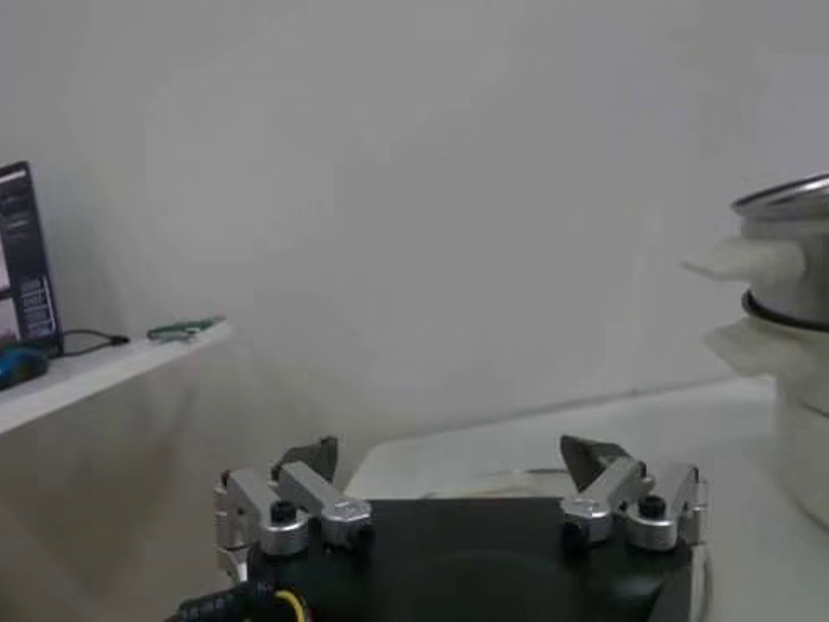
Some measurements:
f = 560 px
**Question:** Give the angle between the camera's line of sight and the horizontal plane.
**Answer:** 8°

